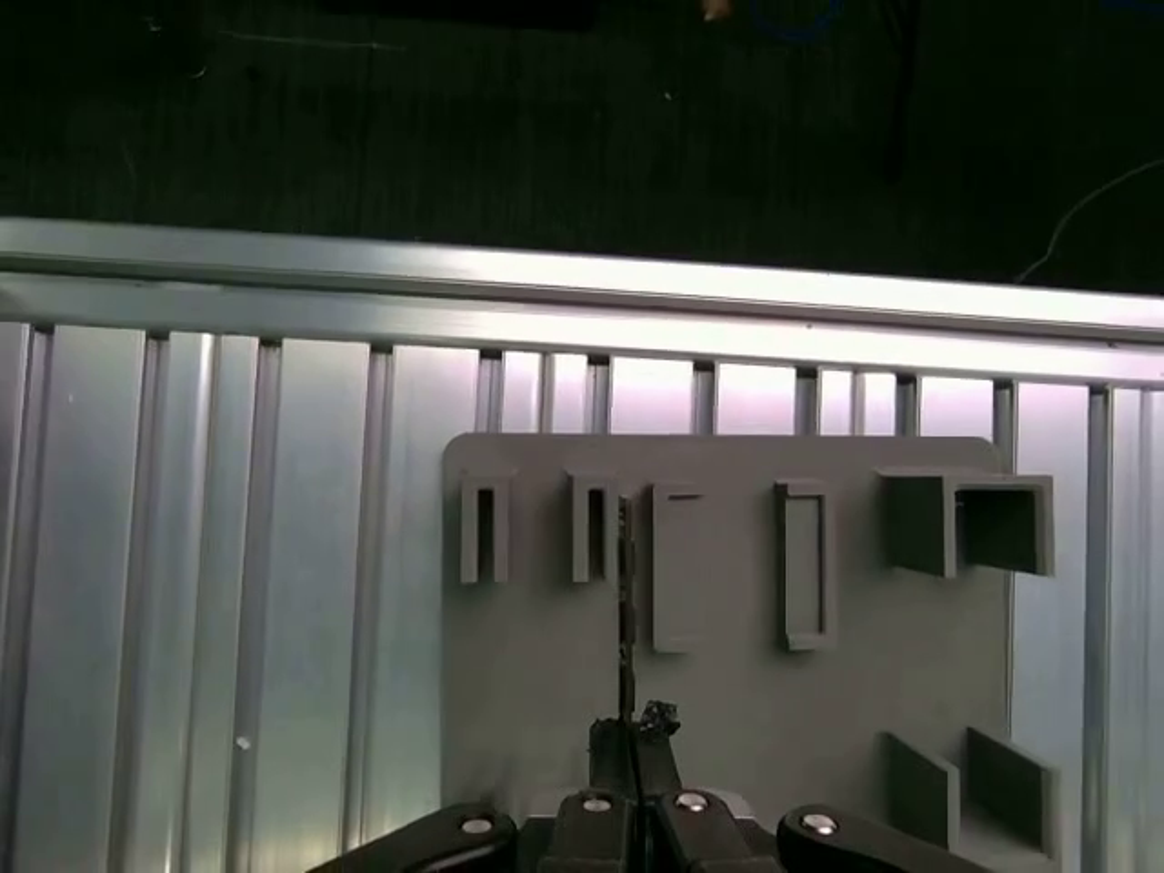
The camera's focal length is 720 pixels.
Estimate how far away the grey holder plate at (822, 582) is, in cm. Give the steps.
Real span ≈ 20.9 cm
Edge pixels: (445, 650), (1008, 654)
Span in the image = √((1008 - 445)² + (654 - 650)²) = 563 px
Distance from the camera = focal length × real span / span in the image = 720 × 20.9 / 563 = 26.7 cm
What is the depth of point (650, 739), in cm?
15.2
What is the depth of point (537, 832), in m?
0.114
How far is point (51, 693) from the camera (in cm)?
24.6
